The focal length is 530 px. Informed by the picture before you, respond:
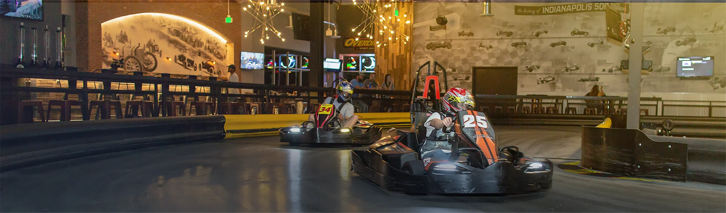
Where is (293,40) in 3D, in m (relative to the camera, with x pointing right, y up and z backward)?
(-3.69, 3.47, -28.14)

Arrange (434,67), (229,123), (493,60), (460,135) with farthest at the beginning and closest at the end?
1. (493,60)
2. (229,123)
3. (434,67)
4. (460,135)

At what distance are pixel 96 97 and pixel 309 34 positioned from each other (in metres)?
7.59

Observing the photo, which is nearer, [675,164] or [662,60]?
[675,164]

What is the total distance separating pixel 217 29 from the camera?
22422mm

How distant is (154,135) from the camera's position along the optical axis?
883cm

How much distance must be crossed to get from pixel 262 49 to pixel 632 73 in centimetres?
2051

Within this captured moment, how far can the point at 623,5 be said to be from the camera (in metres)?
19.9

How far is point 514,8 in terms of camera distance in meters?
21.2

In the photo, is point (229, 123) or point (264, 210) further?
point (229, 123)

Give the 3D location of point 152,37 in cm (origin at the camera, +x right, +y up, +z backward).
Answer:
(-763, 250, -1927)

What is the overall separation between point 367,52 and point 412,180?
25765 mm

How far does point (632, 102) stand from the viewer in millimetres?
6723

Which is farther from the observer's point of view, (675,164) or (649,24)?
(649,24)

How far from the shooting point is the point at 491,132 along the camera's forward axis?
17.1ft

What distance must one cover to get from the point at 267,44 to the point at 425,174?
22.1 m

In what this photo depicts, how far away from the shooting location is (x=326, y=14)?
30.8 metres

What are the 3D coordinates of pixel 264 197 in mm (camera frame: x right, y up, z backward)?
(-862, -797, -4672)

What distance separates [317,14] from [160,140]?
7.13m

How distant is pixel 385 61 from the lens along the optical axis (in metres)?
22.6

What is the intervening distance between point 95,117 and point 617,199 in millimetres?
7552

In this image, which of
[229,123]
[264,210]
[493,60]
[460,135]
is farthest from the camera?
[493,60]

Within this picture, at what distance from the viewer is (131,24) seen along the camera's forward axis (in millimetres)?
18516
